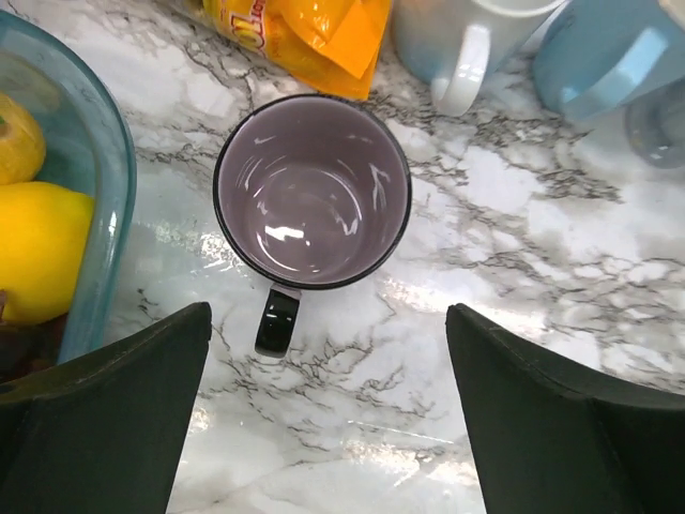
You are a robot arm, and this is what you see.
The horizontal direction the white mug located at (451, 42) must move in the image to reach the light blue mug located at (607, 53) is right.
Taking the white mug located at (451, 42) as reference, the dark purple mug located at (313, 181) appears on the left side in the photo.
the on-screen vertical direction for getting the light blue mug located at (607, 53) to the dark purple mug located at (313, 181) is down
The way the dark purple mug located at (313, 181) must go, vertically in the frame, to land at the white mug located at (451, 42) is up.
